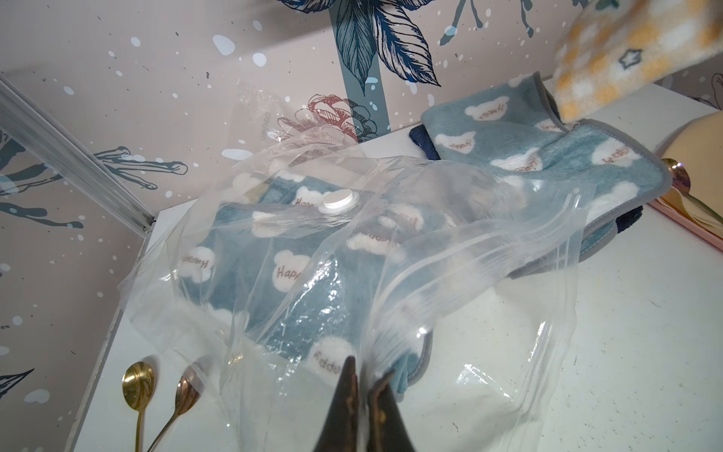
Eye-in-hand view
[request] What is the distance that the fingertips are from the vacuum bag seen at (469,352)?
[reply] 10.3 inches
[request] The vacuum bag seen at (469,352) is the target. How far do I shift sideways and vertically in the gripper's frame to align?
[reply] right 5.1 inches, down 7.0 inches
